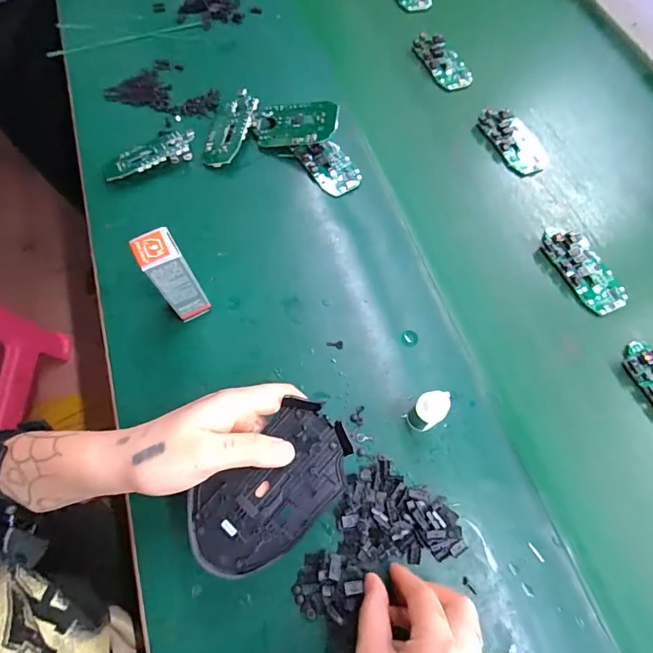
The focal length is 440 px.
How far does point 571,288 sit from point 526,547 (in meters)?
0.238

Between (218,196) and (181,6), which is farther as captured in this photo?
(181,6)

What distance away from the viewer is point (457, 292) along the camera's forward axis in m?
0.413

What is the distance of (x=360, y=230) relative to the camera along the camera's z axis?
16.98 inches

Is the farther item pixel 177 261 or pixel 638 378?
pixel 638 378

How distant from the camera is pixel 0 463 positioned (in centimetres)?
28.3

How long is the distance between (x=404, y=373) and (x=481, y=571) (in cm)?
15.4

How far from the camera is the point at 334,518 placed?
0.323 meters

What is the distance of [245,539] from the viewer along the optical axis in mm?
272

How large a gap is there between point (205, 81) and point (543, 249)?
1.405 feet

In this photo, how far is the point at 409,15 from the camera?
582mm

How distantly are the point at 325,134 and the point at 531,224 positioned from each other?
23.0 centimetres

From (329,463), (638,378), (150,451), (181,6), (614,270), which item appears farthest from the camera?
(181,6)

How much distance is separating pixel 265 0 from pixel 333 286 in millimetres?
441

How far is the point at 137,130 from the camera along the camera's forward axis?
1.594 feet

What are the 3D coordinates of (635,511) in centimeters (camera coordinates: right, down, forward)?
(24.0, 14.4, 33.9)

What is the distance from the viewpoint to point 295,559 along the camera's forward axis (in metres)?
0.315

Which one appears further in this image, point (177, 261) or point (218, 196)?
point (218, 196)

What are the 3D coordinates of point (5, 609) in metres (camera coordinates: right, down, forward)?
(-0.161, 0.142, 0.219)

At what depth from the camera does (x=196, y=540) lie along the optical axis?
271 millimetres

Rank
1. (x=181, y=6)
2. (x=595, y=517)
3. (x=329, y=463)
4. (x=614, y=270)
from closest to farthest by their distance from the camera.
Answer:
(x=329, y=463) < (x=595, y=517) < (x=614, y=270) < (x=181, y=6)

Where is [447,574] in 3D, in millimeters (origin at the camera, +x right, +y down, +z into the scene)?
(87, 178, 313)

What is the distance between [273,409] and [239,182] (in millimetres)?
272
